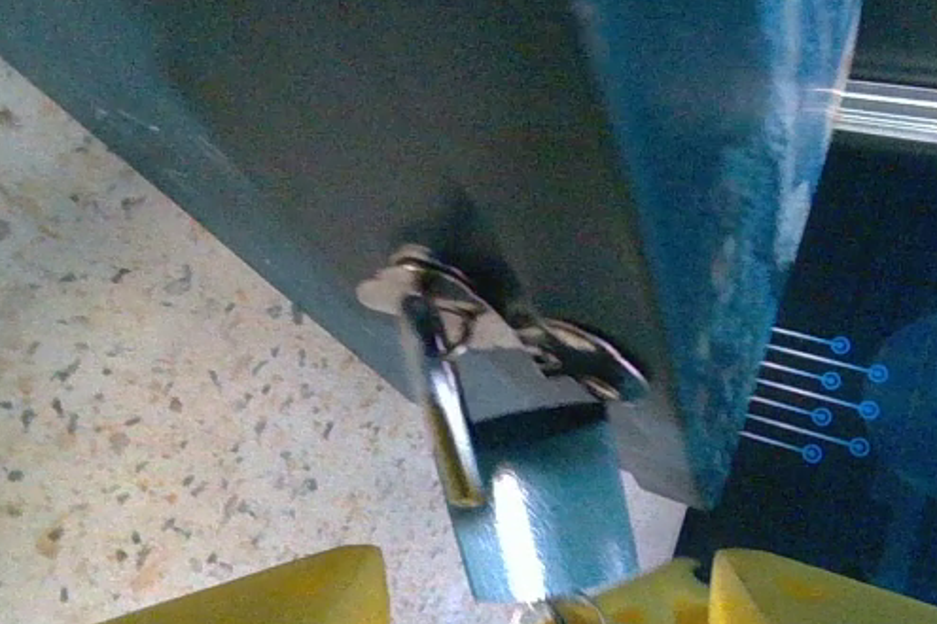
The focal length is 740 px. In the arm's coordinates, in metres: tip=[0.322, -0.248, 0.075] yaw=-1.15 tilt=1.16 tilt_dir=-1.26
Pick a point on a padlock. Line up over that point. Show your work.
Padlock: at (534, 505)
Going straight down, the gripper lands at: (491, 563)
Error right in the image ≈ 0.007 m
Error up in the image ≈ 0.004 m
Image right, in the arm's axes = (cos(yaw), sin(yaw)) = (cos(-1.15), sin(-1.15)) = (0.408, -0.913)
Image up, in the arm's axes = (-sin(yaw), cos(yaw)) = (0.913, 0.408)
Move = error right * image right + error up * image up = 0.007 * (0.408, -0.913) + 0.004 * (0.913, 0.408) = (0.007, -0.005) m
Goal = tip + move = (0.322, -0.248) + (0.007, -0.005) = (0.329, -0.253) m
Length of the move = sqrt(0.007^2 + (-0.005)^2) = 0.009 m
Lined up before the move (within 0.02 m)? 0.009 < 0.02, so yes
